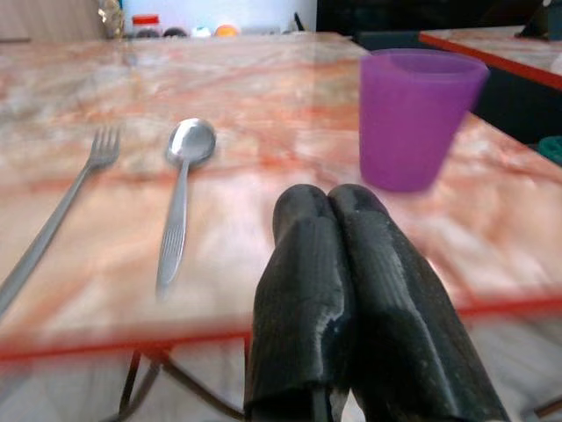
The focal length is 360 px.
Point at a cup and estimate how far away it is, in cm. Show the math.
Position in the image: (412, 115)
Edge pixels: (359, 120), (462, 120)
Size in the image = 462 - 359 = 103 px
Actual size ≈ 6.2 cm
Distance from the camera = focal length · actual size / size in the image = 360 · 6.2 / 103 = 21.7 cm
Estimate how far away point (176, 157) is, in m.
0.279
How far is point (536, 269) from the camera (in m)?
0.178
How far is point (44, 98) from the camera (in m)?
0.452
